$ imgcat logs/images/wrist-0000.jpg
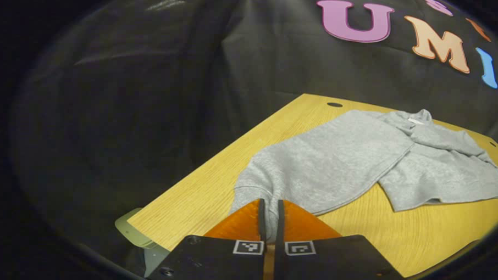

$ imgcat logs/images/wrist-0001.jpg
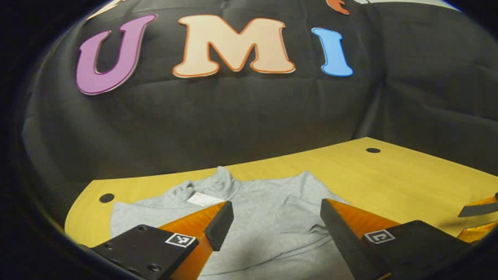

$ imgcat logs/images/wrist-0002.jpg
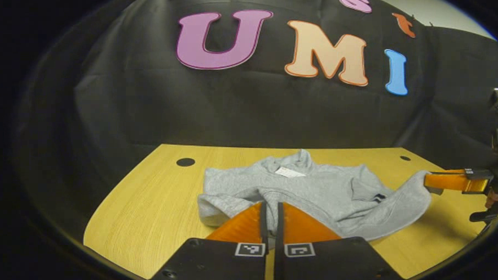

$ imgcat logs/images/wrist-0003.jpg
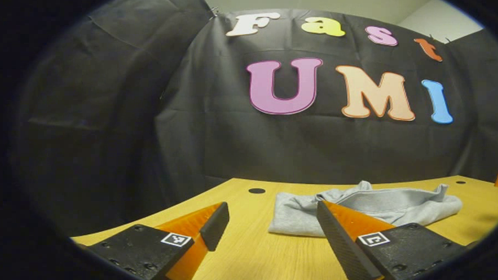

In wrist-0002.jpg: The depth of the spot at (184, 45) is 49.3 centimetres.
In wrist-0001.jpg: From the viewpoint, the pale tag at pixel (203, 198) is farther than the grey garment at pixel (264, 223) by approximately 10.4 centimetres.
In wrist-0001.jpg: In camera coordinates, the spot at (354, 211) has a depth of 10.1 centimetres.
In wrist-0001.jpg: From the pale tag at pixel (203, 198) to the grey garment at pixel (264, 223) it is 17.0 centimetres.
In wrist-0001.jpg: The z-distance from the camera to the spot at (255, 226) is 27.3 centimetres.
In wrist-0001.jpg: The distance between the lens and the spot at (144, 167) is 51.2 centimetres.
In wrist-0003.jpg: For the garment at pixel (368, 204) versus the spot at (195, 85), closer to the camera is the garment at pixel (368, 204).
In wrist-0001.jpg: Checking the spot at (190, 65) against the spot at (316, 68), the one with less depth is the spot at (190, 65).
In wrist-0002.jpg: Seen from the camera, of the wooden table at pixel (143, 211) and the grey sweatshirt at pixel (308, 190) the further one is the grey sweatshirt.
